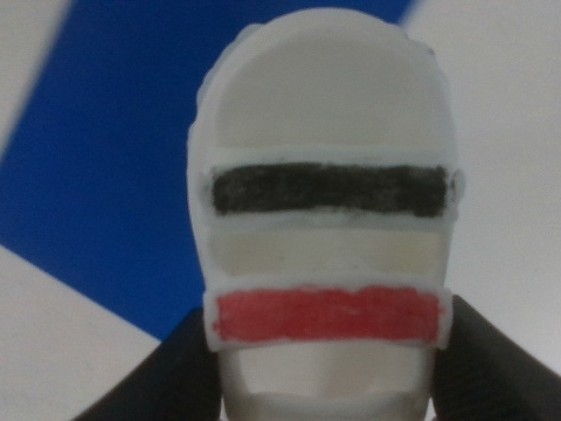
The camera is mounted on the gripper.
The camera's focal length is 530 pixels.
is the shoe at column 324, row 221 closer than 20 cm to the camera Yep
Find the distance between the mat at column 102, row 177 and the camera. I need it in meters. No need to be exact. 0.22
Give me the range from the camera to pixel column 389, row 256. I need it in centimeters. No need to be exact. 10
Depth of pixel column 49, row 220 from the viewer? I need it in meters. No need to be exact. 0.23
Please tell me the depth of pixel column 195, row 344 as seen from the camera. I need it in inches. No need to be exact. 4
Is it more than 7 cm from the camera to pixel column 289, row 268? Yep
